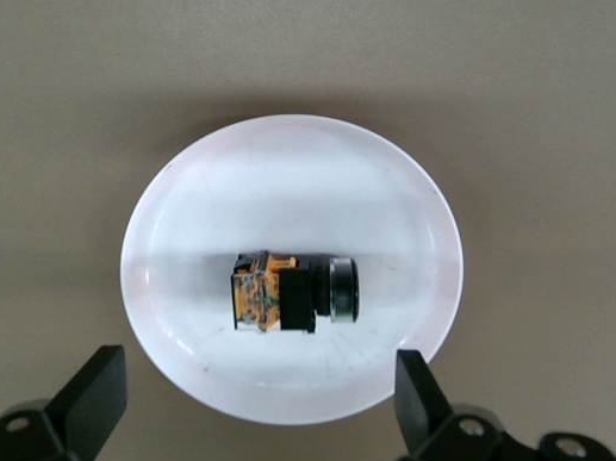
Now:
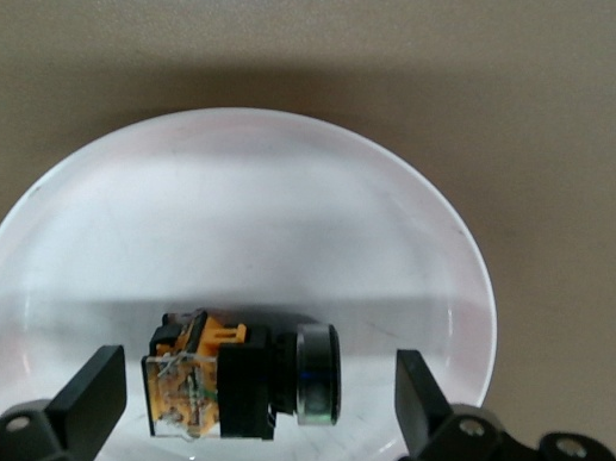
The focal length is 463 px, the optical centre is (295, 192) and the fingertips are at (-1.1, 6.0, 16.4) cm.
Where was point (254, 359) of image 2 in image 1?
[302, 277]
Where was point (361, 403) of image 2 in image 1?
[373, 321]
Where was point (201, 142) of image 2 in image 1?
[267, 137]
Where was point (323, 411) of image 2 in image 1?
[347, 312]
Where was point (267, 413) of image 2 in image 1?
[310, 313]
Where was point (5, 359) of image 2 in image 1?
[138, 280]
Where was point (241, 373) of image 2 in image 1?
[294, 285]
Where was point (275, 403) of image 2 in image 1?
[316, 306]
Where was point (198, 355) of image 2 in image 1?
[266, 273]
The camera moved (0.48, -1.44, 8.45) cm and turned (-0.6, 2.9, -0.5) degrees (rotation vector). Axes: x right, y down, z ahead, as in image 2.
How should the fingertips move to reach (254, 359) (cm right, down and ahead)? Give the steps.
Match in image 1: (302, 277)
Lens distortion: small
Without the rotation = (302, 277) rotated by (0.6, -2.9, 0.5) degrees = (278, 272)
Disparity in y = 272 − 359 = -87 px
Pixels from centre = 272 − 192 = 80 px
Depth = (focal length × move down − pixels from centre × move ahead) / disparity = (463 × (-1.44) − 80 × 8.45) / (-87) = (-666.72 − 676) / (-87) = -1342.72 / (-87) = 15.4 cm
Right of the camera = (x − centre x) × depth / focal length = (254 − 295) × 15.4 / 463 = -1.4 cm
Down from the camera = (y − centre y) × depth / focal length = (359 − 192) × 15.4 / 463 = 5.6 cm
Offset = (right, down, depth) − fingertips = (-1.4, 5.6, 15.4) − (-1.1, 6.0, 16.4) = (-0.3, -0.4, -1.0) cm
Between the fingers? yes
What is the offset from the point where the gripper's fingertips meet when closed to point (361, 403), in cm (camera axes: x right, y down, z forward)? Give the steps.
Match in image 1: (373, 321)
Lens distortion: small
Without the rotation = (373, 321) rotated by (0.6, -2.9, 0.5) degrees = (348, 315)
Disparity in y = 315 − 403 = -88 px
Pixels from centre = 315 − 192 = 123 px
Depth = (focal length × move down − pixels from centre × move ahead) / disparity = (463 × (-1.44) − 123 × 8.45) / (-88) = (-666.72 − 1039.35) / (-88) = -1706.07 / (-88) = 19.4 cm
Right of the camera = (x − centre x) × depth / focal length = (361 − 295) × 19.4 / 463 = 2.8 cm
Down from the camera = (y − centre y) × depth / focal length = (403 − 192) × 19.4 / 463 = 8.8 cm
Offset = (right, down, depth) − fingertips = (2.8, 8.8, 19.4) − (-1.1, 6.0, 16.4) = (3.9, 2.8, 3.0) cm
Between the fingers? no
